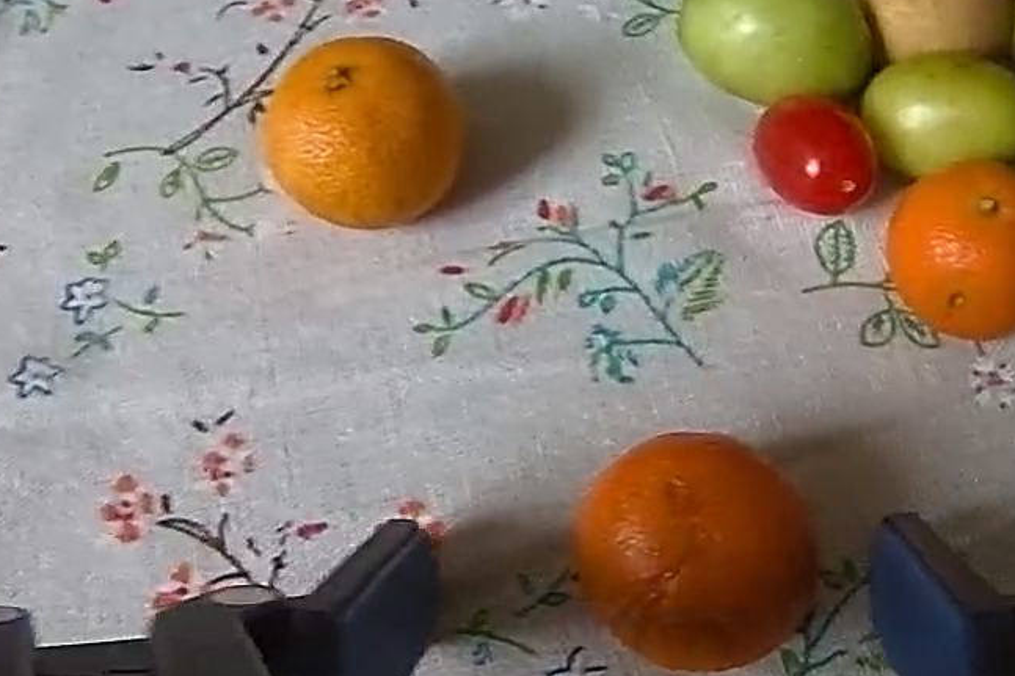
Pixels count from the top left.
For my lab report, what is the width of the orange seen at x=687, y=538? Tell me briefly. To fit around the orange seen at x=687, y=538, the fingers should spread 3.1 centimetres.
